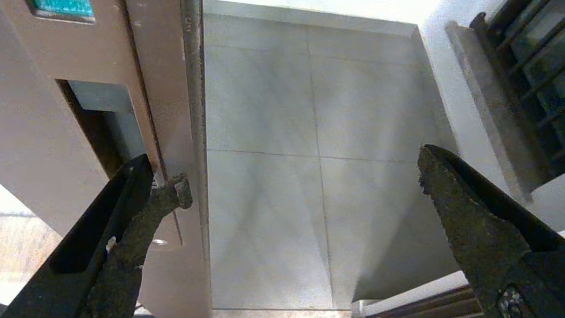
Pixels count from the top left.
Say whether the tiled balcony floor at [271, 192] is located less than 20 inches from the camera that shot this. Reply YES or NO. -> NO
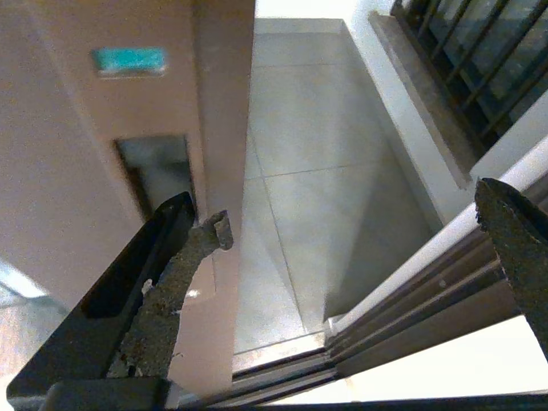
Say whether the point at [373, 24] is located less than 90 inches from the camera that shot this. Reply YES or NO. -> YES
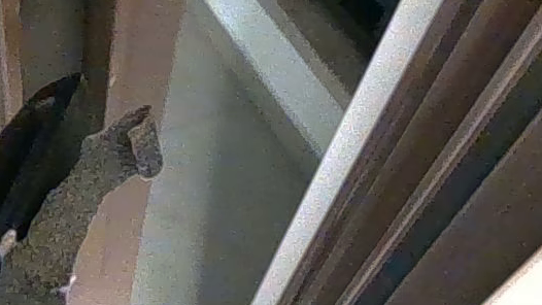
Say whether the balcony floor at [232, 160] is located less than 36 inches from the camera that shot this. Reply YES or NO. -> NO
